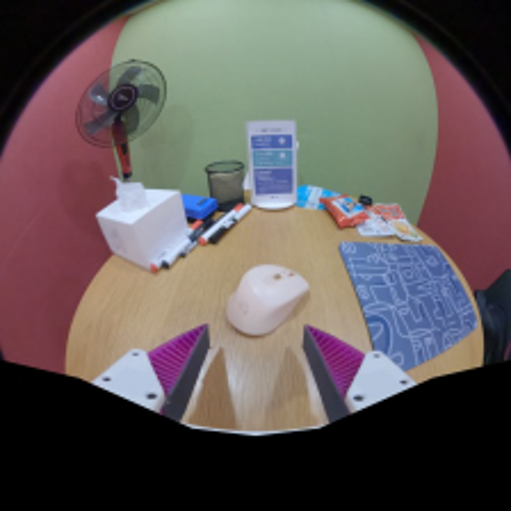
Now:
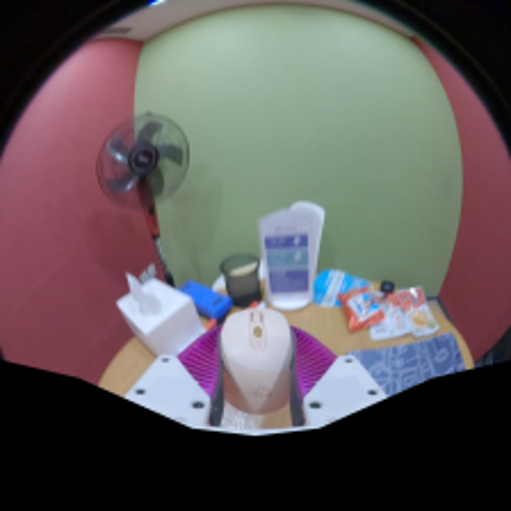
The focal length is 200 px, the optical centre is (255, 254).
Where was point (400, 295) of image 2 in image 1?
[379, 206]
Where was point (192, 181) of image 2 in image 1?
[164, 122]
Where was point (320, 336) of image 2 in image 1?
[310, 229]
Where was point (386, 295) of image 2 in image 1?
[366, 206]
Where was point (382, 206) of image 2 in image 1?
[353, 148]
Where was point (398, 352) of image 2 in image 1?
[389, 248]
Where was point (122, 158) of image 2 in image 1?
[102, 99]
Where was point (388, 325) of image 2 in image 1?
[374, 226]
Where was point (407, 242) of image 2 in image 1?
[377, 185]
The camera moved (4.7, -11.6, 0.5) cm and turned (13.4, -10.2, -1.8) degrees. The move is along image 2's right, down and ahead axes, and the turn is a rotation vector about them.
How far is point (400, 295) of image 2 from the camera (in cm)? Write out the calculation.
Same point in image 1: (379, 206)
Lens distortion: too large to triangulate
Depth: about 39.2 cm
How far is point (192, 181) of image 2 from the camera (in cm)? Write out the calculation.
Same point in image 1: (164, 122)
Lens distortion: too large to triangulate
Depth: about 118.8 cm
